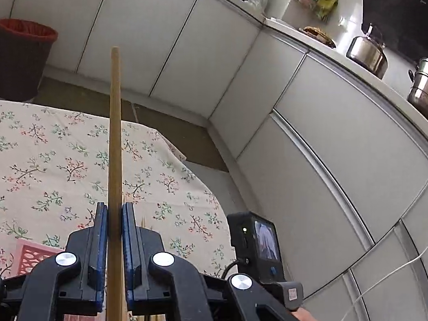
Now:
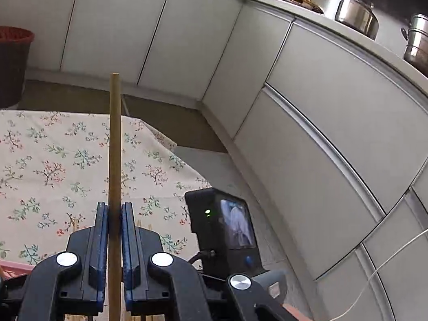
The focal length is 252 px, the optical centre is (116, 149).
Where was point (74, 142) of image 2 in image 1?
[96, 143]
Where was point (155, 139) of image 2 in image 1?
[170, 150]
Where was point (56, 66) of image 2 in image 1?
[73, 67]
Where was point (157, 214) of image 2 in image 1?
[169, 219]
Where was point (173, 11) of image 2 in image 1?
[193, 29]
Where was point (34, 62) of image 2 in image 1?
[52, 60]
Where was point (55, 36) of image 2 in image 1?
[76, 37]
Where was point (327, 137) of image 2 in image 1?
[327, 166]
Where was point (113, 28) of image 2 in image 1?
[133, 38]
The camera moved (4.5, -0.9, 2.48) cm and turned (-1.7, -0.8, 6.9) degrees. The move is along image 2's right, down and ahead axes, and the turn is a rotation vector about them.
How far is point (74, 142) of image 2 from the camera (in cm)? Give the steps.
Same point in image 1: (96, 143)
Lens distortion: small
Corrected for the turn = (96, 143) rotated by (1.7, 0.8, -6.9) degrees = (98, 138)
Disparity in x = 98 - 74 = 24 px
Pixels from centre = 98 - 116 = -18 px
Depth = (focal length * move right - pixels from centre * move ahead) / disparity = (252 * 4.5 - (-18) * 2.48) / 24 = (1134 - (-44.64)) / 24 = 1178.64 / 24 = 49.1 cm
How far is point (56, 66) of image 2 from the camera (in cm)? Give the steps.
Same point in image 1: (73, 67)
Lens distortion: too large to triangulate
Estimated depth ~ 116.3 cm
